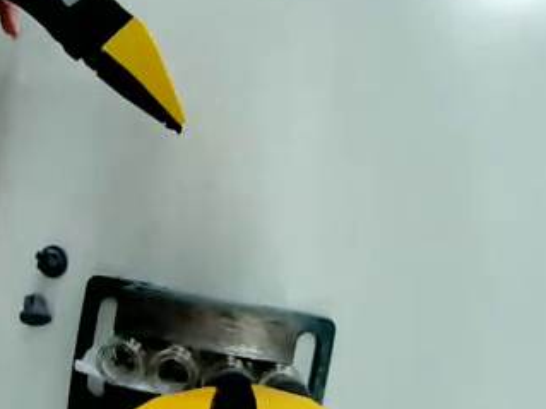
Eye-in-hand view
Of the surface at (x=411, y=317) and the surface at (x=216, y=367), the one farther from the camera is the surface at (x=411, y=317).
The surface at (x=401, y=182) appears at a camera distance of 0.228 m.
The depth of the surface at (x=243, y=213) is 0.205 m.
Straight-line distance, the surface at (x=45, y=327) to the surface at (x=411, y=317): 0.220 m.
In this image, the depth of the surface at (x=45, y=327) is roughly 0.169 m.
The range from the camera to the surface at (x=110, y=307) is 0.178 m.
